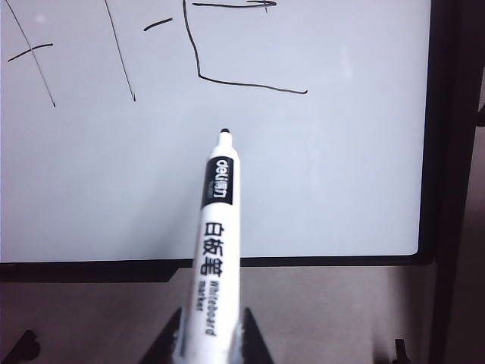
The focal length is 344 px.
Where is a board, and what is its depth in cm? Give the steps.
Position in the image: (341, 167)
Endpoints: (5, 131), (423, 131)
Apparent size = 423 − 5 = 418 px
Physical size ≈ 45.7 cm
Distance = focal length × physical size ÷ apparent size = 344 × 45.7 ÷ 418 = 37.6 cm
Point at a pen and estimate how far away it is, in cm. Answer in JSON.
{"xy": [213, 251], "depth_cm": 10.4}
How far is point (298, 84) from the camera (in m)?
0.318
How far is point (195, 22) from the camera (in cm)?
30.3
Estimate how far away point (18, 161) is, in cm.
43.0
